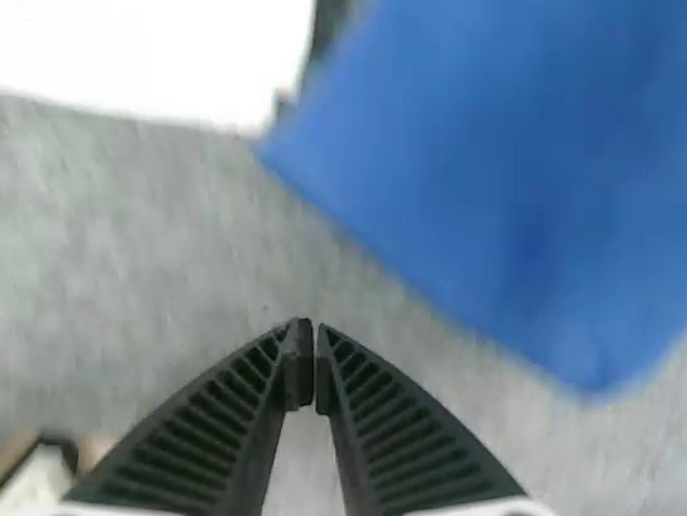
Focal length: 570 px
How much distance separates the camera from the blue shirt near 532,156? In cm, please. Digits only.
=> 18.3
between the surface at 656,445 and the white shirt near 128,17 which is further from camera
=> surface at 656,445
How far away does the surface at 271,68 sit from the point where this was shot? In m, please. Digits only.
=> 0.210
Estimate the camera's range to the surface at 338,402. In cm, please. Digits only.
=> 10.9
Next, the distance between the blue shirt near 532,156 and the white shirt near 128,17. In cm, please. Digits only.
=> 14.8
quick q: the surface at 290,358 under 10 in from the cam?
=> Yep
